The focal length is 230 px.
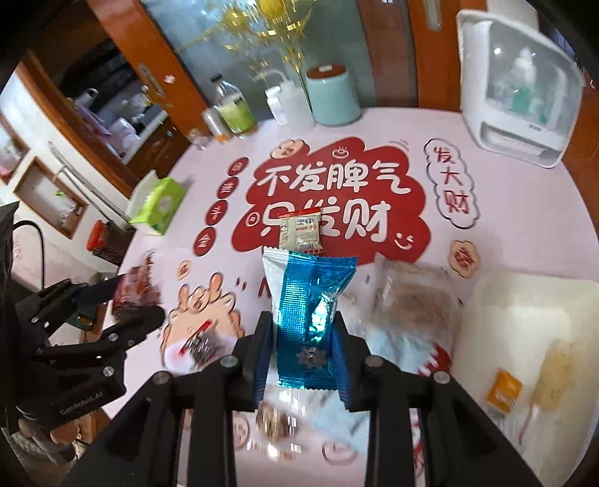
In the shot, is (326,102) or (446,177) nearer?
(446,177)

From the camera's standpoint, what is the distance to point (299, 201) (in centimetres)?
38.5

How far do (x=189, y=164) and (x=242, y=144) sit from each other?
18.7 centimetres

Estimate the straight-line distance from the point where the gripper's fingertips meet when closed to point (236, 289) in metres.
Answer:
0.235

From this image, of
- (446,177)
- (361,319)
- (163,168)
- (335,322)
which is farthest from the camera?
(163,168)

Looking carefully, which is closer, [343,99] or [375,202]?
[375,202]

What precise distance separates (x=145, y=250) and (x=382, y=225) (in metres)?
0.526

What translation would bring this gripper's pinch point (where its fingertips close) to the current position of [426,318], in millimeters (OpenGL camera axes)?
(126, -24, -71)

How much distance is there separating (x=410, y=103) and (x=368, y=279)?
50.6 cm

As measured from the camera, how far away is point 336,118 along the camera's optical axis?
1.445ft

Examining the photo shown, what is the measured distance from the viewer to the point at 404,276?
0.737ft

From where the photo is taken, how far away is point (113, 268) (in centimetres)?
115.8

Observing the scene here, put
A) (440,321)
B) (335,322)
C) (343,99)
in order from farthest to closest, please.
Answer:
(343,99)
(440,321)
(335,322)

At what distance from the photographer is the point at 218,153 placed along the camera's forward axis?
22.03 inches

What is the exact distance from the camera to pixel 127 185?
97.9 cm

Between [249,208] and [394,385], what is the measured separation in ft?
1.303

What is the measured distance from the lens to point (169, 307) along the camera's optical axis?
1.211ft

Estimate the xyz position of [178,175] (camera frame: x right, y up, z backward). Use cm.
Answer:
(-36.5, 24.8, -58.5)

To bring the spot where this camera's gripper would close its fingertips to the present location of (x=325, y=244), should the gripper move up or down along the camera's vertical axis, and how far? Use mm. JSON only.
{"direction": "up", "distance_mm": 56}

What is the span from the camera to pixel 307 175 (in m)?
0.409

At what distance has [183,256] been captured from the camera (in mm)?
414

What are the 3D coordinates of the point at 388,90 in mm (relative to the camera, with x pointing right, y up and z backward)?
(231, 437, -448)

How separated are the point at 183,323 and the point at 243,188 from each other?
0.287 metres

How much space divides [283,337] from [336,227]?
0.835 feet

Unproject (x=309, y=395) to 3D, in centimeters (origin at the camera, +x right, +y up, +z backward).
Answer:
(1.0, -14.0, -20.4)

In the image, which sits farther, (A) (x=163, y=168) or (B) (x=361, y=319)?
(A) (x=163, y=168)

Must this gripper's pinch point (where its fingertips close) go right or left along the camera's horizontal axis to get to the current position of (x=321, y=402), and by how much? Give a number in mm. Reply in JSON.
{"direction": "right", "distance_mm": 21}
